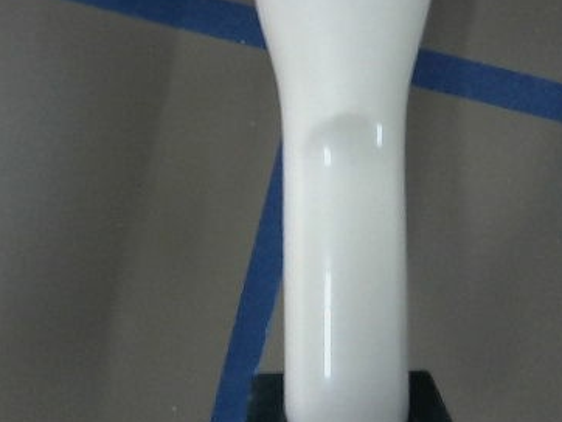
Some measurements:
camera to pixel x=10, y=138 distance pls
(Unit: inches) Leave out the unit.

7.5

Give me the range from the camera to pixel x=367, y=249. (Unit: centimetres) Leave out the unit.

14.0

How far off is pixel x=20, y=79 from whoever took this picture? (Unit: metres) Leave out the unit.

0.185

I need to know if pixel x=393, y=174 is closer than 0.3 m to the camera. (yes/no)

yes

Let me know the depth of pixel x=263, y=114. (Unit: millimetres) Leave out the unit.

187

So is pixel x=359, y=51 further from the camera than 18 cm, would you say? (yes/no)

no

